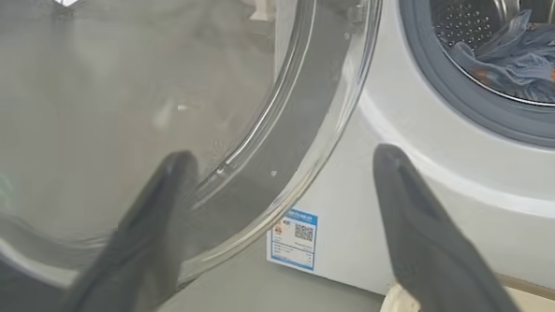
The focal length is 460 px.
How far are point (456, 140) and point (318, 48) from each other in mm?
251

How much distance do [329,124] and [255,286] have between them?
1.448 ft

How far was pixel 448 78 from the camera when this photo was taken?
47.7cm

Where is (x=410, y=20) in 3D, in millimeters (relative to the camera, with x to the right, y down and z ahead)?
(138, -140, 453)

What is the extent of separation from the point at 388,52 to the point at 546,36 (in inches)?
9.81

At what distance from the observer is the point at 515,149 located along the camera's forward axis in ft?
1.61

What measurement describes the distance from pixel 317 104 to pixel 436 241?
27.2cm

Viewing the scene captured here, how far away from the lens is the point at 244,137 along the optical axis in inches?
14.37

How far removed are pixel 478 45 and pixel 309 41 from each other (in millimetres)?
332

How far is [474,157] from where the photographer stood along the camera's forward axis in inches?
20.07

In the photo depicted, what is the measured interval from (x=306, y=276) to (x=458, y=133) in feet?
1.12

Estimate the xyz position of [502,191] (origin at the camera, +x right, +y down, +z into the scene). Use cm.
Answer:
(26.1, 4.2, 51.8)

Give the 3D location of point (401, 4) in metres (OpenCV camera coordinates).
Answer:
(0.129, -0.155, 0.448)

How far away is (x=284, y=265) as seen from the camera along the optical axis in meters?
0.74

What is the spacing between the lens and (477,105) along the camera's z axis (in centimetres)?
48.1

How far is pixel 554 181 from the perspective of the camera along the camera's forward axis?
0.49 meters

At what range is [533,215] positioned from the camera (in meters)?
0.50

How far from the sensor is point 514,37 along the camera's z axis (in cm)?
53.2
